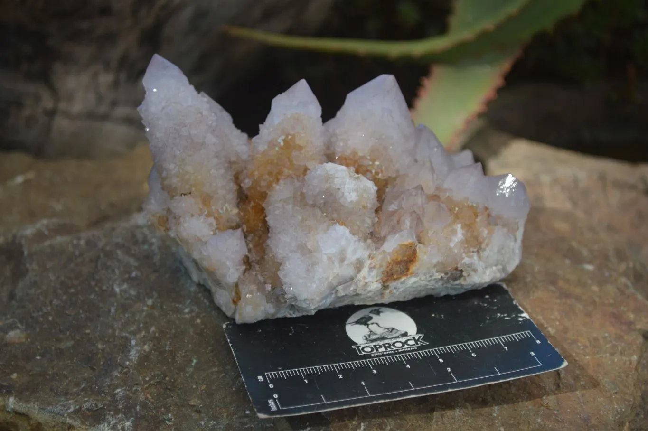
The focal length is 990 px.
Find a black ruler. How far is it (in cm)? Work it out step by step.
Location: (387, 351)
Edges: (239, 369), (543, 335)
Span in the image = sqrt((543 - 239)^2 + (369 - 335)^2) = 306 px
True span: about 9.1 cm
Depth = focal length * true span / span in the image = 990 * 9.1 / 306 = 29.4 cm
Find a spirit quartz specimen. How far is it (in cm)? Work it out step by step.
Location: (321, 201)
Edges: (152, 168), (521, 237)
Span in the image = sqrt((521 - 152)^2 + (237 - 168)^2) = 375 px
True span: about 11.5 cm
Depth = focal length * true span / span in the image = 990 * 11.5 / 375 = 30.4 cm
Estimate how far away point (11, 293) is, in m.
0.320
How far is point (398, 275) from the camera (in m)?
0.298
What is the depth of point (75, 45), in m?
0.385
